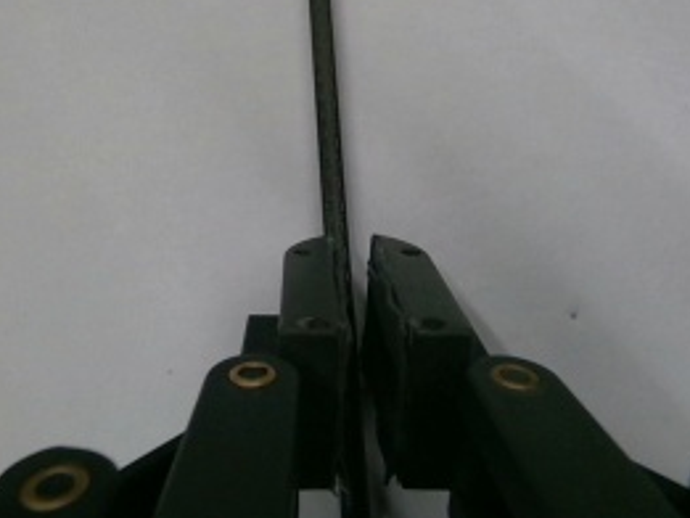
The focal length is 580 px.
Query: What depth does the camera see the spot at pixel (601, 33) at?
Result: About 13.4 cm
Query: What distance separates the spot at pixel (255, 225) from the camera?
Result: About 11.8 cm
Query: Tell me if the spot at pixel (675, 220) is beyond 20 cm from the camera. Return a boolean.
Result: False
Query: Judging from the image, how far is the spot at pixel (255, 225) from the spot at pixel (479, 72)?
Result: About 6.1 cm
